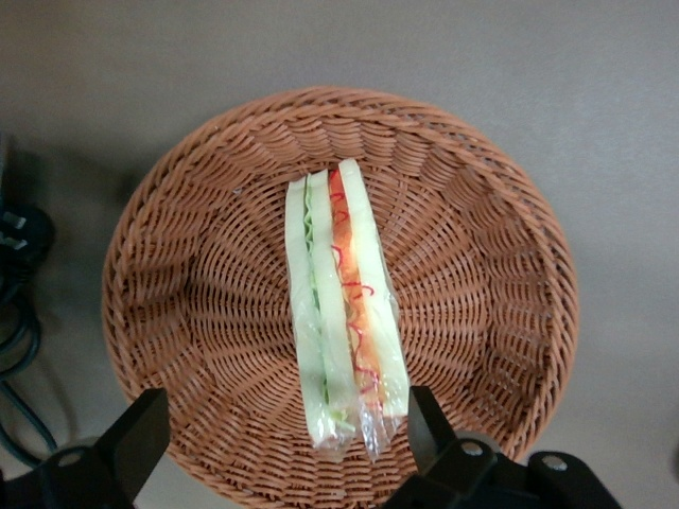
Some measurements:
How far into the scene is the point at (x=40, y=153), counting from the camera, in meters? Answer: 0.289 m.
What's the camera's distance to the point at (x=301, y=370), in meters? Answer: 0.194 m.
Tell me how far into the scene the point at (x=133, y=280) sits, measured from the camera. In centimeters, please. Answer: 25.8 cm.
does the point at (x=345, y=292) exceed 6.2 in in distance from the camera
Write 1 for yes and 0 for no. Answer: 1
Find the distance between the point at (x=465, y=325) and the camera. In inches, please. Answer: 11.5 in.
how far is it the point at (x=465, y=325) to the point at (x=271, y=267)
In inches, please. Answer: 5.6 in.
